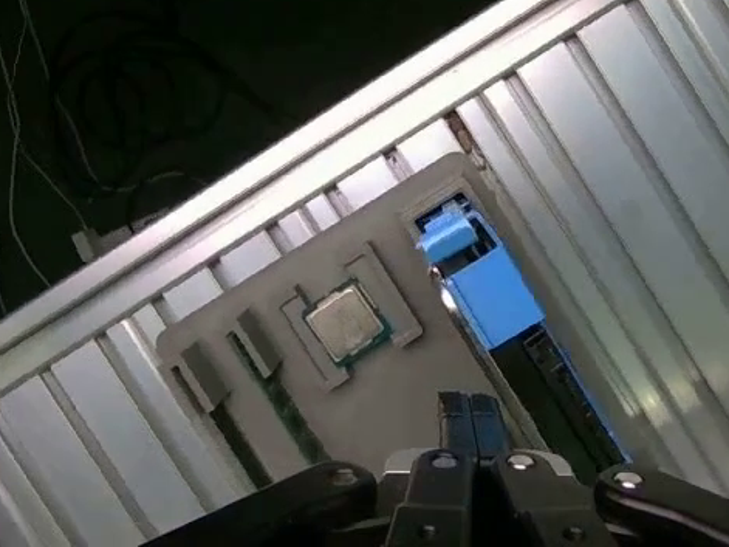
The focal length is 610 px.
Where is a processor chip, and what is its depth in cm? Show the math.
Position in the image: (345, 321)
Edge pixels: (328, 296), (363, 349)
Apparent size = sqrt((363 - 328)^2 + (349 - 296)^2) = 64 px
Actual size ≈ 3.4 cm
Depth = focal length * actual size / apparent size = 610 * 3.4 / 64 = 32.4 cm
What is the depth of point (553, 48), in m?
0.343
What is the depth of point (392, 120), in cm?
34.7
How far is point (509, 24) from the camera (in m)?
0.343
